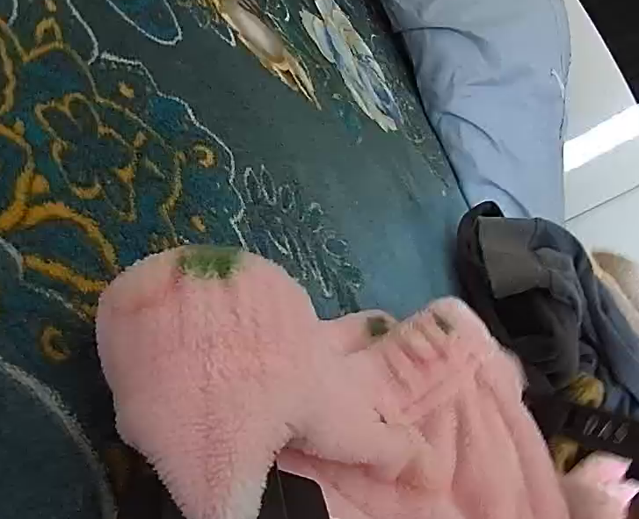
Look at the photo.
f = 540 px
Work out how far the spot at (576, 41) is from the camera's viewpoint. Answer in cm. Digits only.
164.9
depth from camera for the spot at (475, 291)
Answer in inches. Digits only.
17.9
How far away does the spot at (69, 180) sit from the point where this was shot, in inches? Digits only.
5.3
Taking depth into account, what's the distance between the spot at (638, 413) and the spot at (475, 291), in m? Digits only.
0.201
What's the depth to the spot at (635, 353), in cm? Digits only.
42.8
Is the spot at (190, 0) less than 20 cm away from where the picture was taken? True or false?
False
